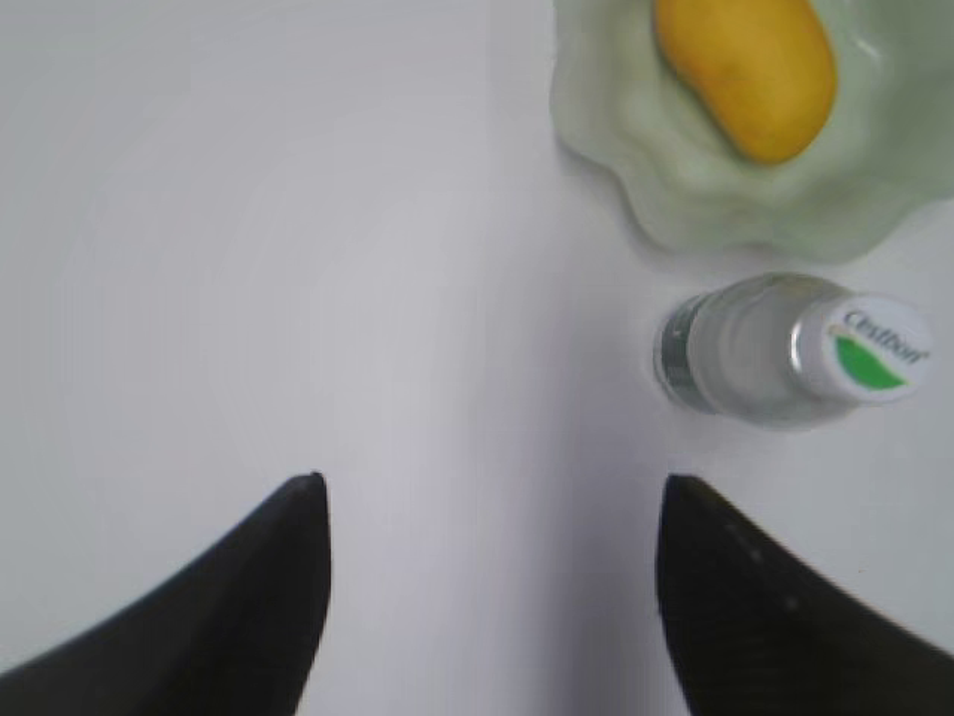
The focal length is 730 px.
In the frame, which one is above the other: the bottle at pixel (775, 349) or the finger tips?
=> the bottle at pixel (775, 349)
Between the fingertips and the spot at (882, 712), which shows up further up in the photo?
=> the fingertips
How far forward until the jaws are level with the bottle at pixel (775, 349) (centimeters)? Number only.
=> 10.6
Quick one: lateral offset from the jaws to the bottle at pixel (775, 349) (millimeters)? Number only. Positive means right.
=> 87
